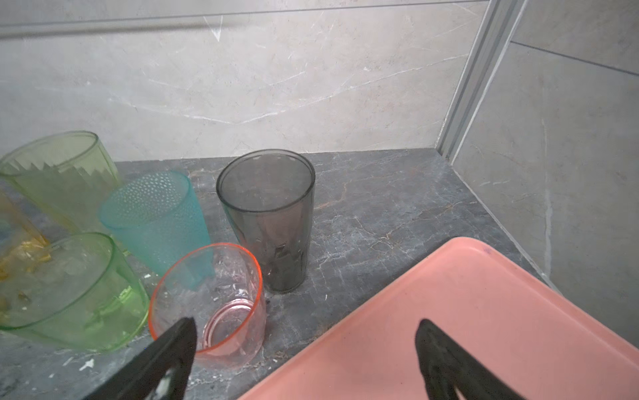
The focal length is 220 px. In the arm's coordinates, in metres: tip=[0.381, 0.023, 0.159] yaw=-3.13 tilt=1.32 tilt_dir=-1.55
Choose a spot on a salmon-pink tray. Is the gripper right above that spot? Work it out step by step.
Salmon-pink tray: at (542, 345)
Going straight down, the gripper lands: below the picture
Gap right in the picture ≈ 0.230 m
Gap up in the picture ≈ 0.038 m
Picture right, in the arm's axes = (cos(yaw), sin(yaw)) = (cos(-3.13), sin(-3.13)) = (-1.000, -0.012)
Picture up, in the arm's axes = (-sin(yaw), cos(yaw)) = (0.012, -1.000)
Move = gap right * picture right + gap up * picture up = 0.230 * (-1.000, -0.012) + 0.038 * (0.012, -1.000) = (-0.230, -0.041) m
Goal = tip + move = (0.381, 0.023) + (-0.230, -0.041) = (0.151, -0.018) m
Distance to move = sqrt((-0.230)^2 + (-0.041)^2) = 0.234 m
Lined up (within 0.02 m)? 0.234 >= 0.02, so no
